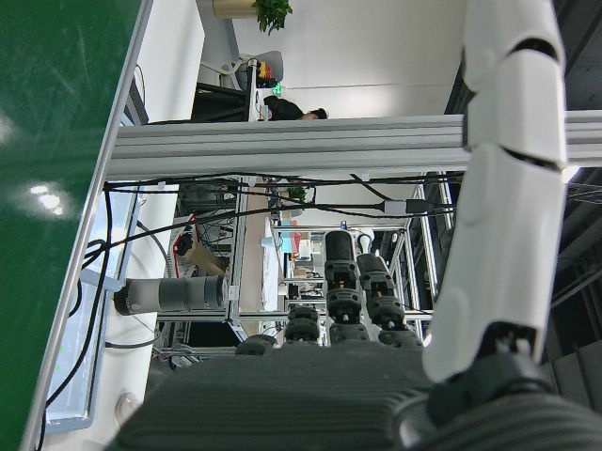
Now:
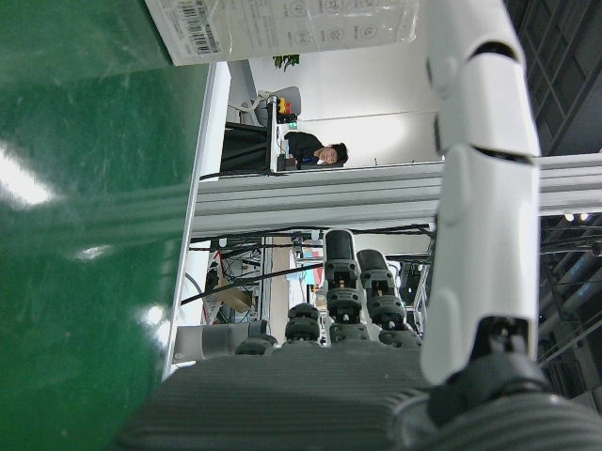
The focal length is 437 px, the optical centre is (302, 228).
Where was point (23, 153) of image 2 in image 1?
out of view
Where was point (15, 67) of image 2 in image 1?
out of view
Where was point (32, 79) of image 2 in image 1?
out of view
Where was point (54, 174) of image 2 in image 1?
out of view
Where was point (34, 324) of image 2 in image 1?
out of view
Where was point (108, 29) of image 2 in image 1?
out of view
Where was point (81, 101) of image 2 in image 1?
out of view
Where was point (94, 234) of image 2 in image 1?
out of view
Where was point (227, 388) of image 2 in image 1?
on the gripper
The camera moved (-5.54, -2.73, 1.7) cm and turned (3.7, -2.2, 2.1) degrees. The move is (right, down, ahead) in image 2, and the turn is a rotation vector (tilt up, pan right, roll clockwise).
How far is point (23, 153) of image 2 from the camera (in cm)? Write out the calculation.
Match in image 1: out of view, so can't triangulate
Depth by eye ≈ 15.3 cm
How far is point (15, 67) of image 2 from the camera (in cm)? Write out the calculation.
Match in image 1: out of view, so can't triangulate
Depth by eye ≈ 15.2 cm
